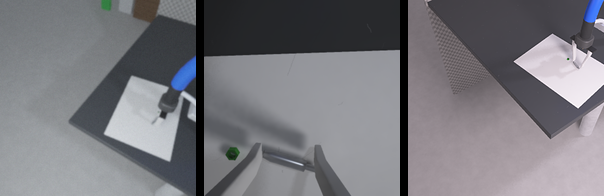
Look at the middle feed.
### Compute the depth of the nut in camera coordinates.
About 6.6 in.

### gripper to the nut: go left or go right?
Left.

